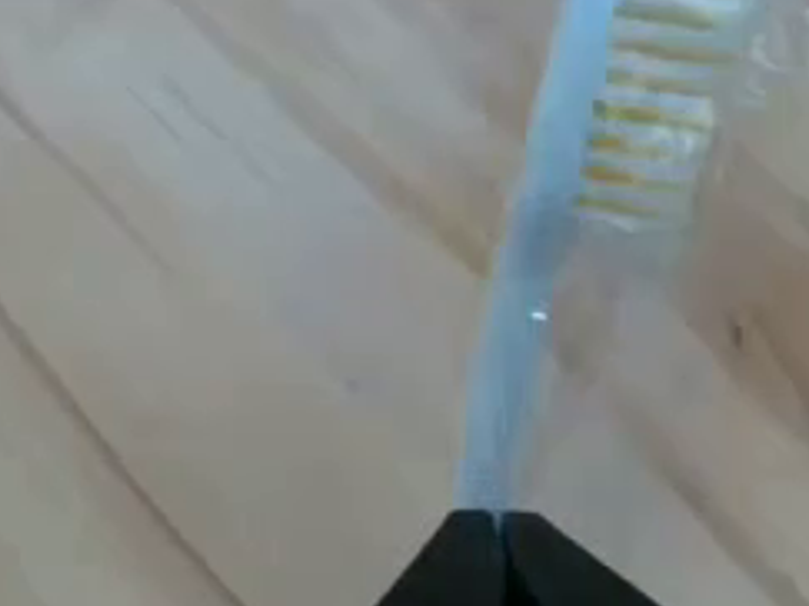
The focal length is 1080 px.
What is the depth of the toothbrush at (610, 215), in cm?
15.9
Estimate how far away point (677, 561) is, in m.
0.165
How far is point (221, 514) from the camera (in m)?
0.165
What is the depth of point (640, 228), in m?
0.160
